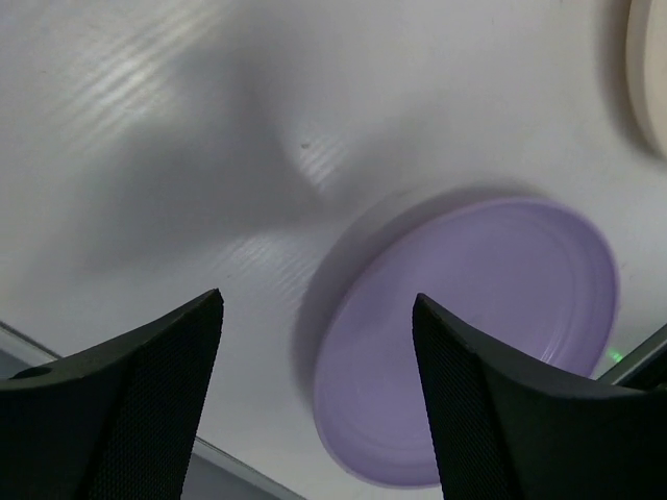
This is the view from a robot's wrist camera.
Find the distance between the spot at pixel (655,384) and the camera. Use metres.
Approx. 0.321 metres.
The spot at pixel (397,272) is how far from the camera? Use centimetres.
Approx. 21.3 centimetres.
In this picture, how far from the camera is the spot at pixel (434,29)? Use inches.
Approx. 6.8 inches.
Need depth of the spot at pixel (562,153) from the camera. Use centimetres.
Approx. 22.1 centimetres.
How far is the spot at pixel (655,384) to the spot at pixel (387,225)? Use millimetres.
Approx. 282 millimetres.
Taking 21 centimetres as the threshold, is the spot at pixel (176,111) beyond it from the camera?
No.
